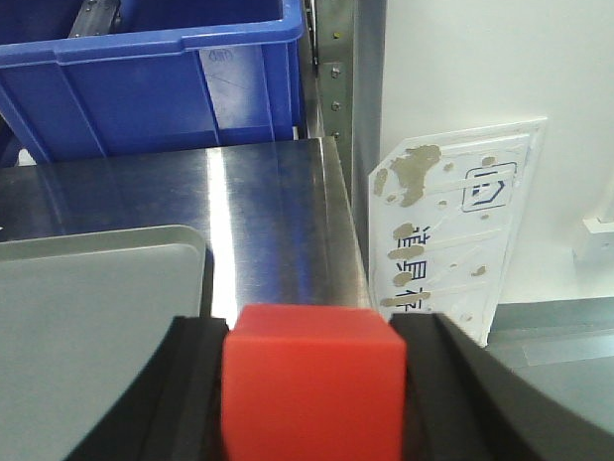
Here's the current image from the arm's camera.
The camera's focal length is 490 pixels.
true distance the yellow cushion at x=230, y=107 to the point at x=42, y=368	Not found
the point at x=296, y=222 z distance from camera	0.452 metres
